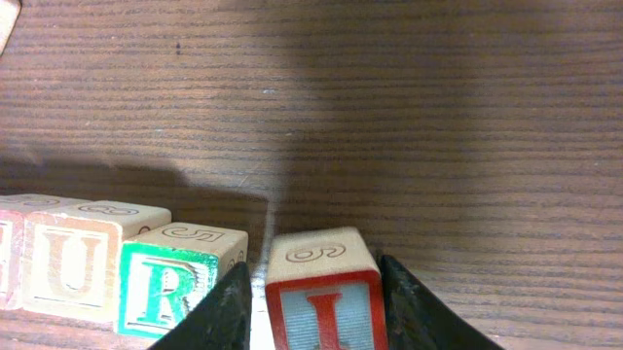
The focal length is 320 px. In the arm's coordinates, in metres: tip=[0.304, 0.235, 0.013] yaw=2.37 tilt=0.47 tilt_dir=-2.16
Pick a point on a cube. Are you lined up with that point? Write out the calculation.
Cube: pixel (323, 276)
Where the gripper would land: (307, 289)
Error right in the image ≈ 0.005 m
Error up in the image ≈ 0.008 m
Image right, in the arm's axes = (cos(yaw), sin(yaw)) = (cos(2.37), sin(2.37)) = (-0.717, 0.697)
Image up, in the arm's axes = (-sin(yaw), cos(yaw)) = (-0.697, -0.717)
Move = error right × image right + error up × image up = 0.005 × (-0.717, 0.697) + 0.008 × (-0.697, -0.717) = (-0.009, -0.002) m
Goal = tip + move = (0.304, 0.235) + (-0.009, -0.002) = (0.295, 0.233) m
Length of the move = √((-0.009)² + (-0.002)²) = 0.009 m
Lined up (within 0.02 m)? 0.009 < 0.02, so yes
